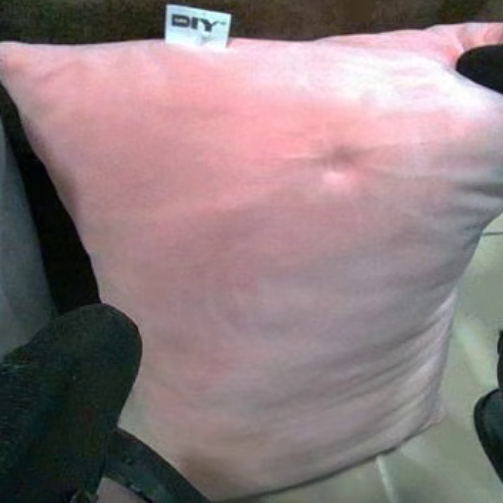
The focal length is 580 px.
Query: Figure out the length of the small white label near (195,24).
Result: approximately 0.03 m
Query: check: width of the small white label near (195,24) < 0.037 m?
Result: yes
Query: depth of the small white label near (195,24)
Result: approximately 0.28 m
